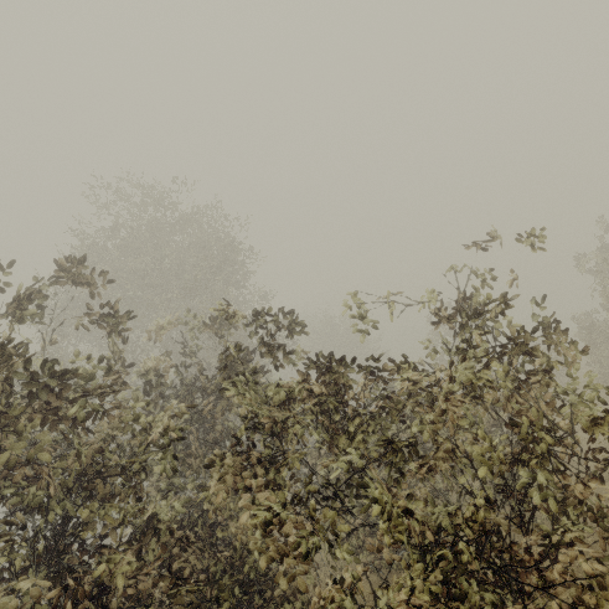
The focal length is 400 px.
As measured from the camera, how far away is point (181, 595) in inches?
194

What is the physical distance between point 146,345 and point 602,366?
23.0m

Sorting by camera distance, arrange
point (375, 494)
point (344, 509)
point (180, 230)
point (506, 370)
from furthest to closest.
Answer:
point (180, 230) → point (344, 509) → point (506, 370) → point (375, 494)

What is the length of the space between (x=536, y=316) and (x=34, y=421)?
605 centimetres

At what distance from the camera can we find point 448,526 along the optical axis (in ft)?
14.6

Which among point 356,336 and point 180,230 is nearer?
point 180,230

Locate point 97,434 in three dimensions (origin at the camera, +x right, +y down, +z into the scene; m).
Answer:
(-2.79, 1.74, 5.55)

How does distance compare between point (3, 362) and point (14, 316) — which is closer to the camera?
point (3, 362)

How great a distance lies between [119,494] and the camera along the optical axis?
496 cm

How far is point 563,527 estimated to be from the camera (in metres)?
4.31

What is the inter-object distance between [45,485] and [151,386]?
252 cm

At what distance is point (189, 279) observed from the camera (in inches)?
669

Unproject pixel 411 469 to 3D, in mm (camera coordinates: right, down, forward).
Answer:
(1303, 1995, 4916)

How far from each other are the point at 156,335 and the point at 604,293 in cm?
1623

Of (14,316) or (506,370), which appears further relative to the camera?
(14,316)

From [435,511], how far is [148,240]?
17.1m

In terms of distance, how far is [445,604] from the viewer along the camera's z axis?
4306 mm

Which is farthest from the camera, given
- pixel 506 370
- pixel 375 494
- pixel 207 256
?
pixel 207 256

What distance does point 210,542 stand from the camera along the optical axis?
716cm

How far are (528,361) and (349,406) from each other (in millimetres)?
2424

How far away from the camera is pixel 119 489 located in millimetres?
4997

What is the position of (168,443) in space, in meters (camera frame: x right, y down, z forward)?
(-1.41, 1.42, 4.23)

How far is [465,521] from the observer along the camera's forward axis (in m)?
4.21
